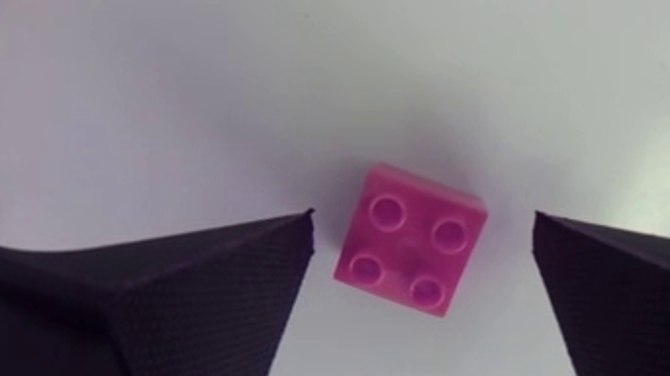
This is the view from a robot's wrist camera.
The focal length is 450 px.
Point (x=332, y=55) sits 5.0in from the camera.
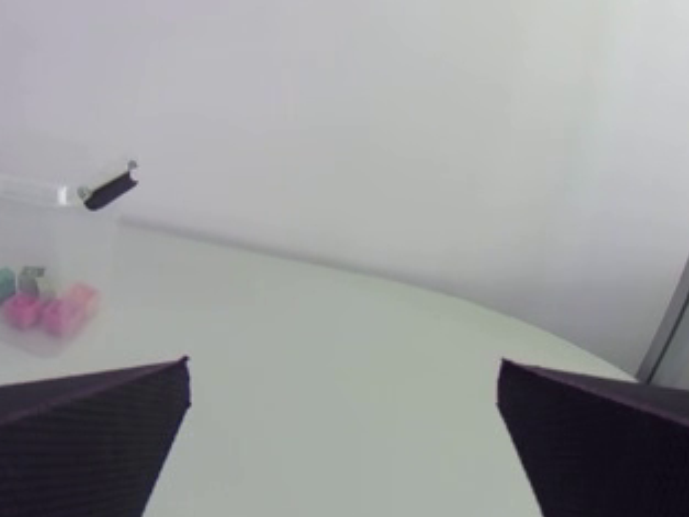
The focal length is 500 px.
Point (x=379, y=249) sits 31.8in from the camera.
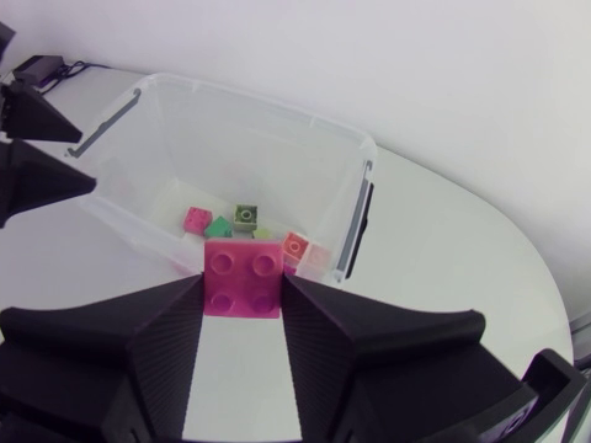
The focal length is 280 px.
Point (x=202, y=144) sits 13.2in from the camera.
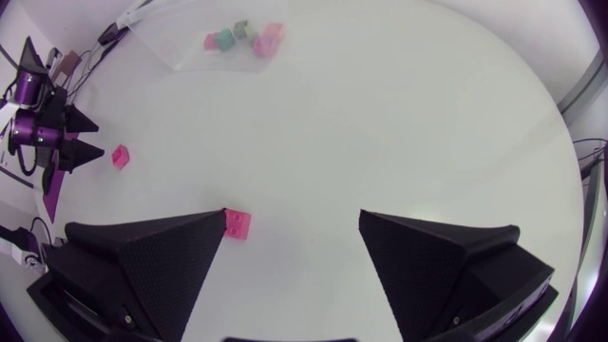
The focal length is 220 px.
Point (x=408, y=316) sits 2.1in from the camera.
